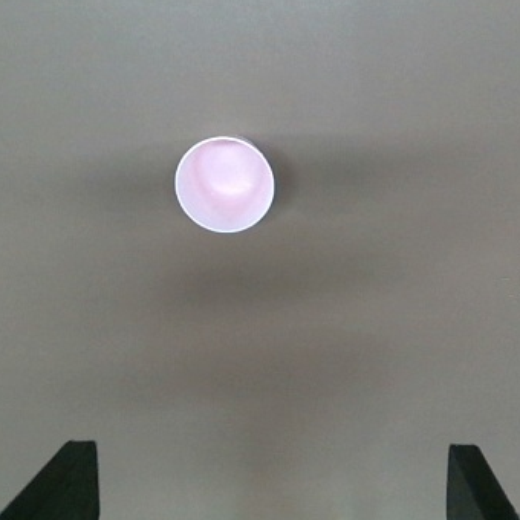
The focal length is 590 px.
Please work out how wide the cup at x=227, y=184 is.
It measures about 3.3 inches.

